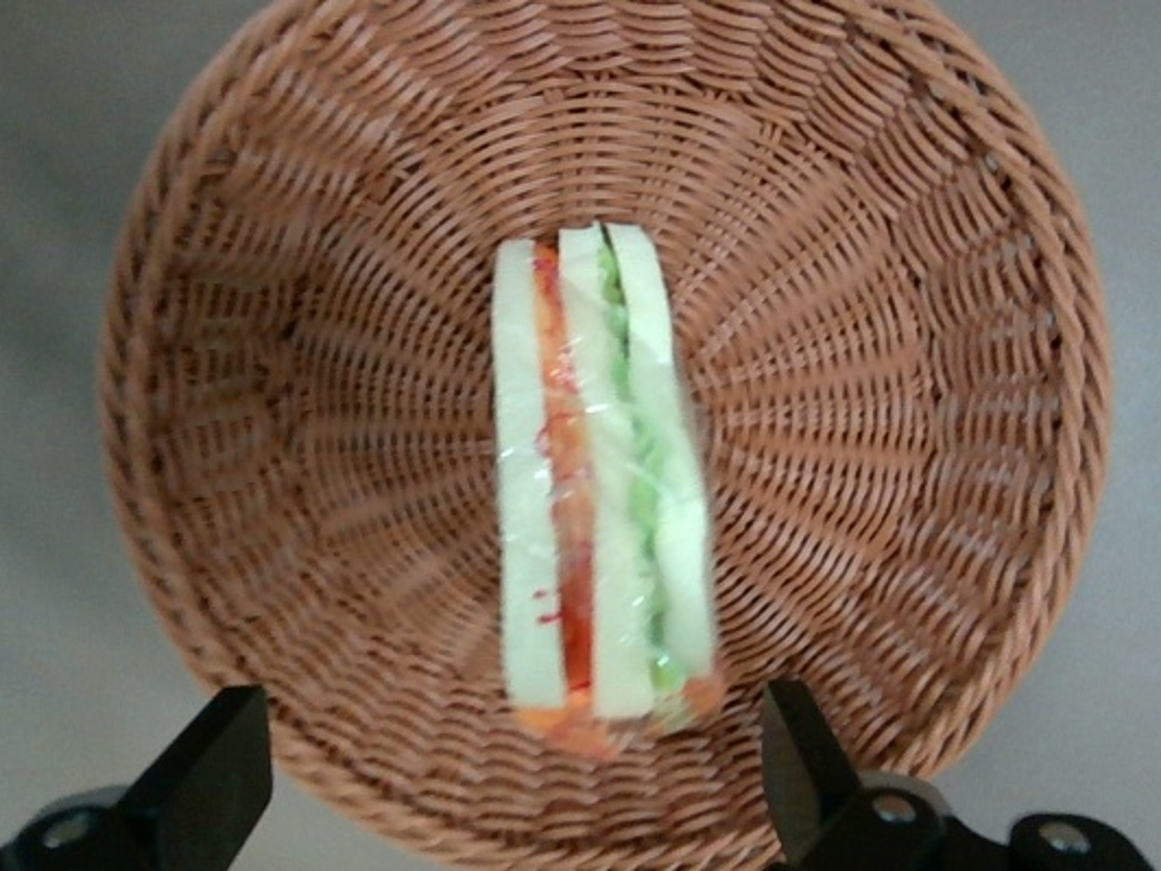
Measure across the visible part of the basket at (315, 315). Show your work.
Real size ≈ 28.9 cm
Edge pixels: (161, 619), (1043, 144)
Apparent size = sqrt((1043 - 161)^2 + (619 - 144)^2) = 1002 px
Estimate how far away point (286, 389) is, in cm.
28.7
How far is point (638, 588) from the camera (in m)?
0.19
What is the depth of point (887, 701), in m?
0.27
